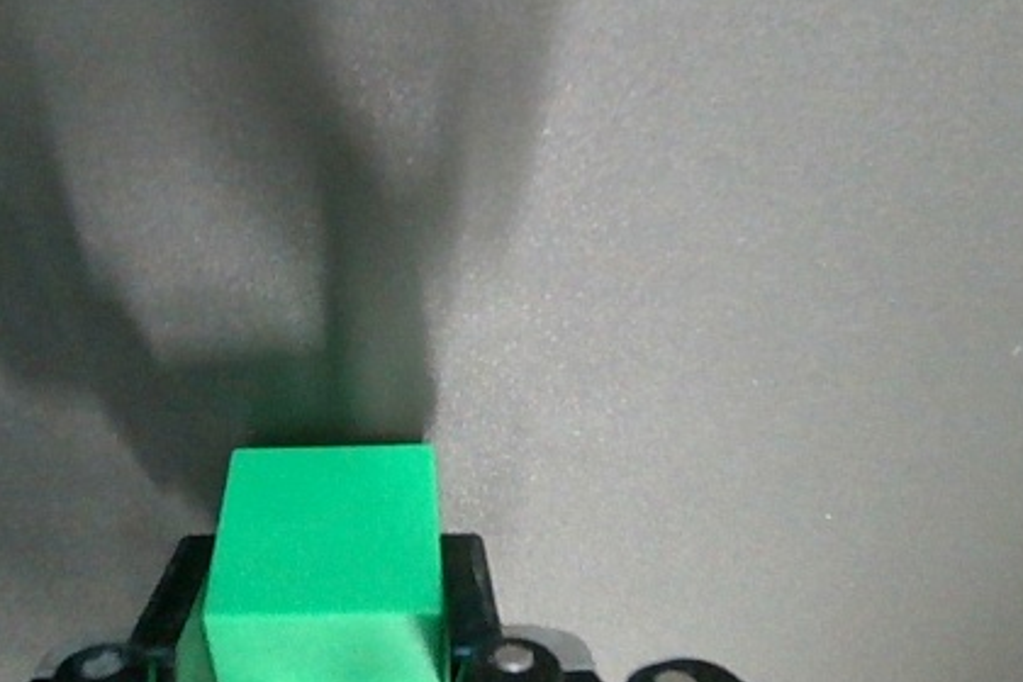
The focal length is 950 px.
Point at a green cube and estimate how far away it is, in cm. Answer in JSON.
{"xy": [325, 629], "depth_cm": 13.1}
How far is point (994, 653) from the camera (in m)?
0.232
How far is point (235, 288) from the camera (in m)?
0.150
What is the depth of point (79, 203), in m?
0.140
